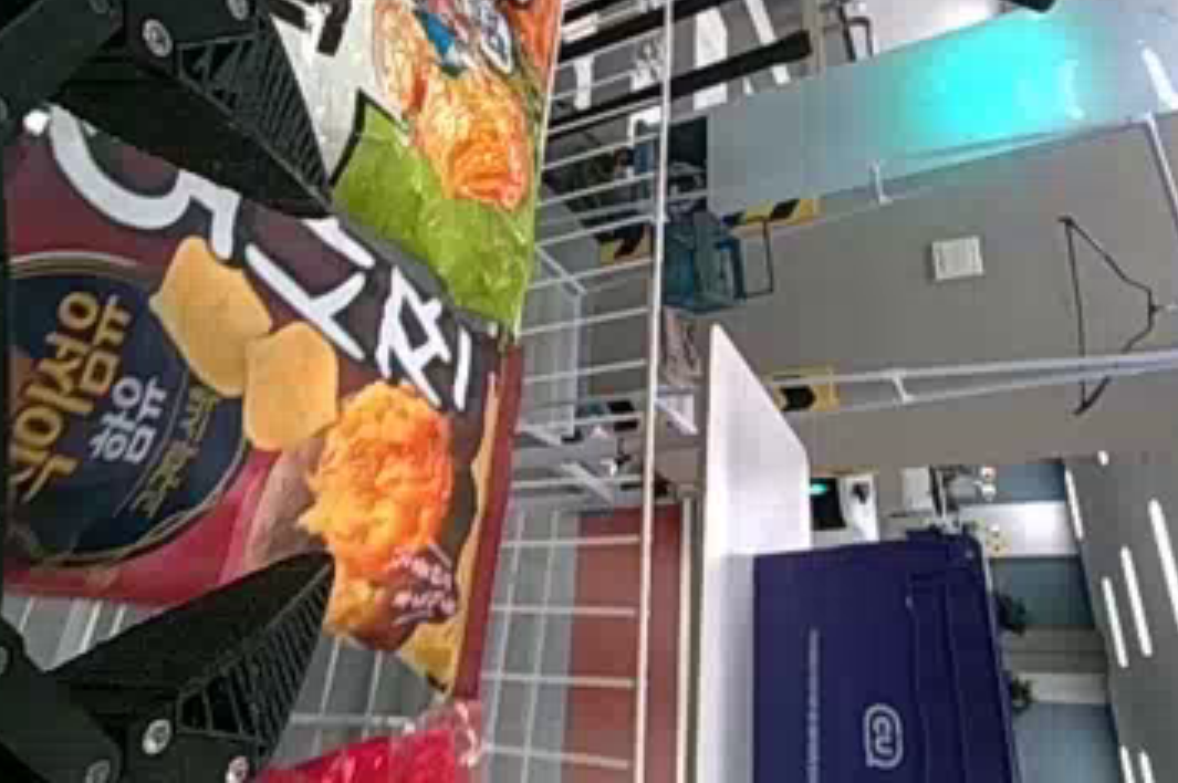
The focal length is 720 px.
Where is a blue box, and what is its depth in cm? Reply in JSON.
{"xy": [881, 701], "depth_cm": 96.0}
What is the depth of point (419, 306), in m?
0.266
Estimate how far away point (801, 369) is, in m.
2.156
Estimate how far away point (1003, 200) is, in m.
2.053
